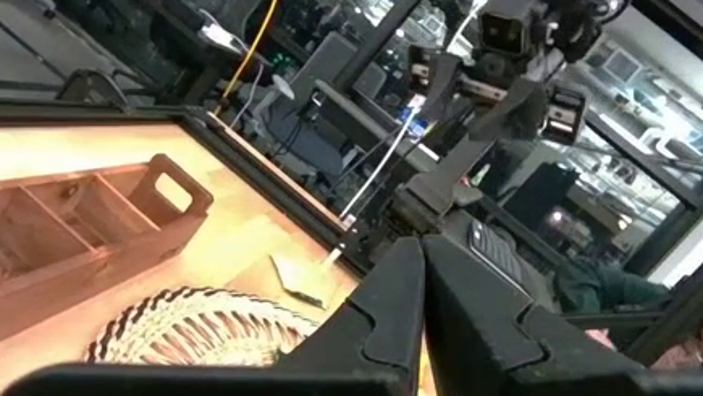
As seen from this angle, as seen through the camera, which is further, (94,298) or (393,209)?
(393,209)

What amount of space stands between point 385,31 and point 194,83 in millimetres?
1346

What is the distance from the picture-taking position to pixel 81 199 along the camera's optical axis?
0.407m

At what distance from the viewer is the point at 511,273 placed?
116.8 cm

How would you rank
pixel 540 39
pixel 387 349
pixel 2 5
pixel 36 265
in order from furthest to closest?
1. pixel 2 5
2. pixel 540 39
3. pixel 36 265
4. pixel 387 349

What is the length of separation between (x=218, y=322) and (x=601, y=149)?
135.77 inches

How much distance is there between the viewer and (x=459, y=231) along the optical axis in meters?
1.214

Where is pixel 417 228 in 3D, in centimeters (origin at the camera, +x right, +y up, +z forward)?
(9.4, -4.3, 74.4)

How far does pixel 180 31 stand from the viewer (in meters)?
1.896

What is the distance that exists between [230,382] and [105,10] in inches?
153.69

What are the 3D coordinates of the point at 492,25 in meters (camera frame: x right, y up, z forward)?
(0.132, 0.163, 0.483)

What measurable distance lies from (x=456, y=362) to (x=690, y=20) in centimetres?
372.1

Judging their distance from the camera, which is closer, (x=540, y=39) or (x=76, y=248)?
(x=76, y=248)

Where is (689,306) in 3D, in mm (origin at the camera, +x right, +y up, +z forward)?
(453, -145, 700)

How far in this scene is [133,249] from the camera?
1.257ft

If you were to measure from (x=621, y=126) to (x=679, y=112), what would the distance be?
0.358m

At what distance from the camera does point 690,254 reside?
309.9 centimetres

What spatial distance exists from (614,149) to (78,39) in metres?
3.587

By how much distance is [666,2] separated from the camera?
304.3 centimetres

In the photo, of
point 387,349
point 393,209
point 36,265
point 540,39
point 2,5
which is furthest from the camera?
point 2,5

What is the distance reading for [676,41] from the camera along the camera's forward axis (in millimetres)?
3230

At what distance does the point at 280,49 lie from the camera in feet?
11.408

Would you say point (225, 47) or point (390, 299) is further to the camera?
point (225, 47)
